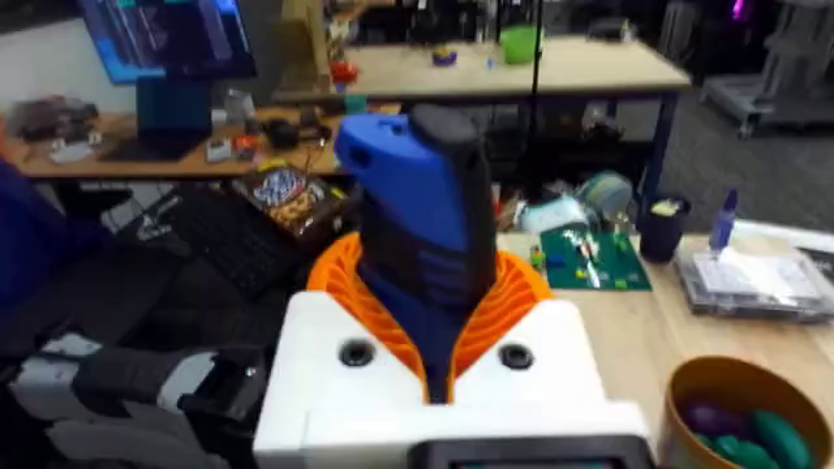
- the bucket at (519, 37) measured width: 0.5 feet
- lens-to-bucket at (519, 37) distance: 8.0 feet
